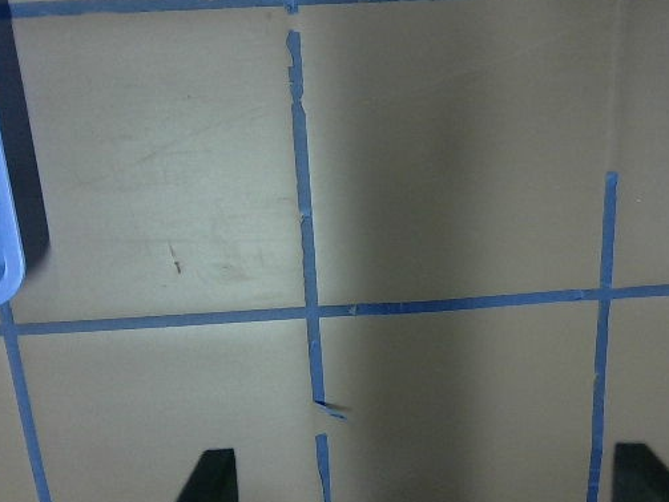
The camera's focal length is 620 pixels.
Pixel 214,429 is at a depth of twenty-one inches.
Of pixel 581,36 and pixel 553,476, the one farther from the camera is pixel 553,476.
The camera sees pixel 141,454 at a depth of twenty-one inches.
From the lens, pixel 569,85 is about eighteen inches away.
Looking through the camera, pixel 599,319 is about twenty inches away.
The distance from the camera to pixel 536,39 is seventeen inches.
